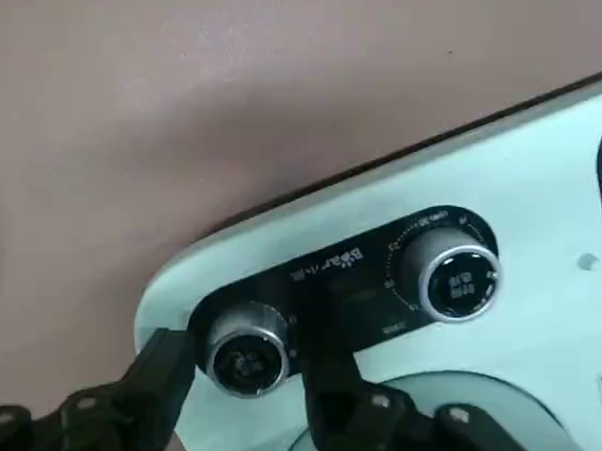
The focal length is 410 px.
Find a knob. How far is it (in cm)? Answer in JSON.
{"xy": [449, 270], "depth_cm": 14.8}
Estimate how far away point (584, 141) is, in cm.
15.9
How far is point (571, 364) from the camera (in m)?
0.187
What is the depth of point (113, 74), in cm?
19.6
